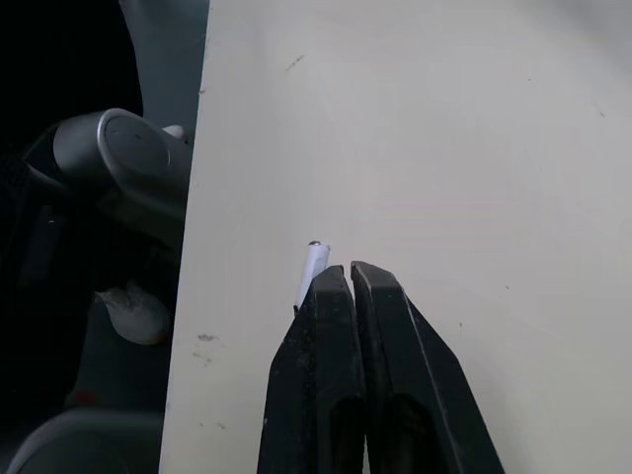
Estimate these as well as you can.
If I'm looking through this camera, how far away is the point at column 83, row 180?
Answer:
0.293m
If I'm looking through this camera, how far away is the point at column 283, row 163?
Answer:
0.157m
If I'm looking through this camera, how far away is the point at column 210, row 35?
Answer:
0.198m
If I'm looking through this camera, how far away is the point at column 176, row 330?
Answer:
0.120m
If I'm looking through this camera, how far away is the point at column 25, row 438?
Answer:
0.212m
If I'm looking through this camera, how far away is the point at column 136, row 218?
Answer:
0.329m
